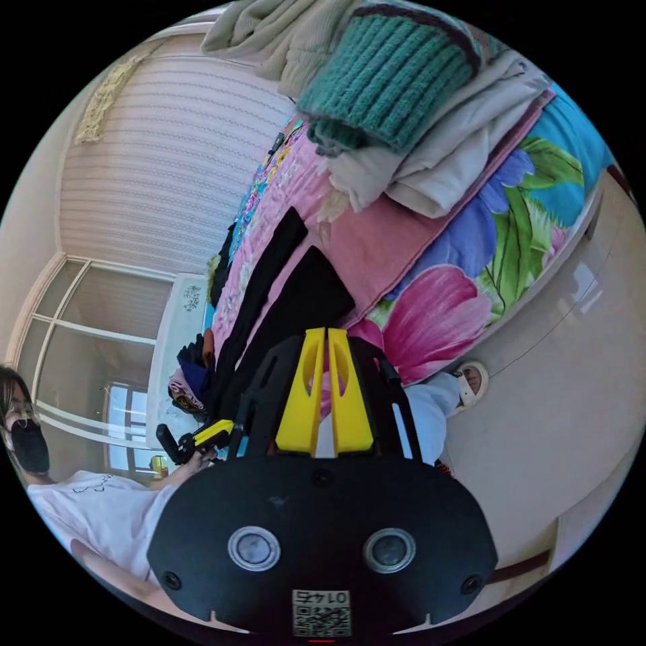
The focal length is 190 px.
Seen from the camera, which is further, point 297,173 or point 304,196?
point 297,173

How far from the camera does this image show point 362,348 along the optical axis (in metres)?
0.099

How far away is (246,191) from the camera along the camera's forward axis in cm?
137.5

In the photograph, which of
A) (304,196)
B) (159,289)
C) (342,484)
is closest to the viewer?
(342,484)

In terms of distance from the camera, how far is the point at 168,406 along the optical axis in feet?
3.635

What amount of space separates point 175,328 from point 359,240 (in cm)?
193.3

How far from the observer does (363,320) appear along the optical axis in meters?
0.185

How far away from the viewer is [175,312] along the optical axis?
152.9 centimetres

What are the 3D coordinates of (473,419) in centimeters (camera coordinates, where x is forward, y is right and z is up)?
(46.2, 48.3, -29.0)

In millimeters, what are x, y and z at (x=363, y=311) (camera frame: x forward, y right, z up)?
(180, 36, 18)

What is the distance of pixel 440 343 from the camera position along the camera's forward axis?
14.9 centimetres

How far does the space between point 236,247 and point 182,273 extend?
145.3cm

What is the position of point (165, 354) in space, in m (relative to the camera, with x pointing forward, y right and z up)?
(1.292, -1.387, -0.207)

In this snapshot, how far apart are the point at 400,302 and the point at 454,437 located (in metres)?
0.641

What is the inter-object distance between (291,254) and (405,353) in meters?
0.234

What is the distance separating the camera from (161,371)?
1.201 m

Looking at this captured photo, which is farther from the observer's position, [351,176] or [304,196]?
[304,196]

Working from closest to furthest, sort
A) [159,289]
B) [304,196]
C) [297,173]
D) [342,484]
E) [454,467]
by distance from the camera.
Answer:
[342,484]
[304,196]
[297,173]
[454,467]
[159,289]

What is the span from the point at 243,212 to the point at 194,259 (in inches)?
44.17

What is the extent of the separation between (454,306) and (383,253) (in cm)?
7.6

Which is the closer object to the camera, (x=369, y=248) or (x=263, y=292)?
(x=369, y=248)

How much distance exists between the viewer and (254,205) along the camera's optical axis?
0.812 meters

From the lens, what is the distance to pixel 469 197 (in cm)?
9.3
